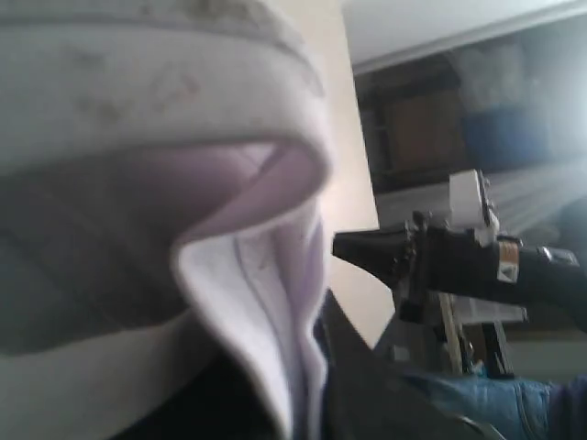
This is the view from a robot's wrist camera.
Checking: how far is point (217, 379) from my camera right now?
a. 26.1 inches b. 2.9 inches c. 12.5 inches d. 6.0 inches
b.

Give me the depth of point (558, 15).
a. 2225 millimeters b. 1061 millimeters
b.

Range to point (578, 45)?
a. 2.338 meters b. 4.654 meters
a.

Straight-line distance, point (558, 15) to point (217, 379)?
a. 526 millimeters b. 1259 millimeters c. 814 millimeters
b.

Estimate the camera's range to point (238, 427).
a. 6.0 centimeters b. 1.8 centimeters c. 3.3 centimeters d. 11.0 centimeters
a.

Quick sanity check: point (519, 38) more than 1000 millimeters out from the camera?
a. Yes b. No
a.

